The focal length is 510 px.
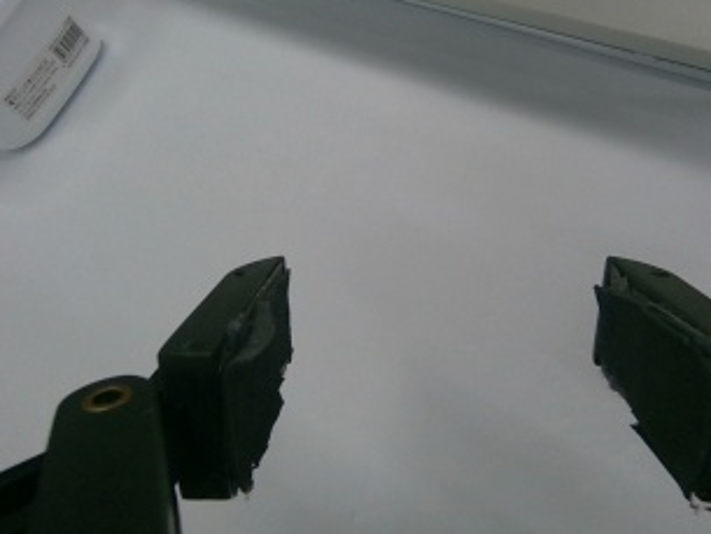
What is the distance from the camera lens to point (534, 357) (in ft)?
0.582

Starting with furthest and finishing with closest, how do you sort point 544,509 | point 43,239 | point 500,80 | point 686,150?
point 43,239, point 500,80, point 686,150, point 544,509

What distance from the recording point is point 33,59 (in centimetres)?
30.3

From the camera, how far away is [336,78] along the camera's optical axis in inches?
10.65

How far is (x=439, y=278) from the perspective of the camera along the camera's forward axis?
20.3 centimetres

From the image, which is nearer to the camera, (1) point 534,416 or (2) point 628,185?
(1) point 534,416

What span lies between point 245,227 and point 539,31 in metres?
0.168

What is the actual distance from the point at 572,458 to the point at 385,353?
0.075 meters

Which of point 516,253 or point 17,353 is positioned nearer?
point 516,253

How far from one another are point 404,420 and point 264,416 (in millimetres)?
110

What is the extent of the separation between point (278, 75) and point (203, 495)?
254 millimetres

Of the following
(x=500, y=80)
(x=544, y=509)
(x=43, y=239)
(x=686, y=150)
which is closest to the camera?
(x=544, y=509)

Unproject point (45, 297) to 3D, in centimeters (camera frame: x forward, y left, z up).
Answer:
(26.7, 15.4, -1.5)

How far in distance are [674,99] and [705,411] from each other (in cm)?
18.5

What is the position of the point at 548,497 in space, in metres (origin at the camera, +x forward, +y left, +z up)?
(0.158, -0.062, -0.074)

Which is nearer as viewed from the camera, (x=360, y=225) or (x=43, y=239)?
(x=360, y=225)

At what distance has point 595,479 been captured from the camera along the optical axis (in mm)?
156

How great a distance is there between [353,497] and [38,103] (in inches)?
11.42

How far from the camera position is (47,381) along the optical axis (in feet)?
0.799

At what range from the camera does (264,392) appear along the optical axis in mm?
83

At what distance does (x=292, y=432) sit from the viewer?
19.5cm

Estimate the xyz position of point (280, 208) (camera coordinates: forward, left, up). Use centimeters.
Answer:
(24.4, 3.5, 2.8)

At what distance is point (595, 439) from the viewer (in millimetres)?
160
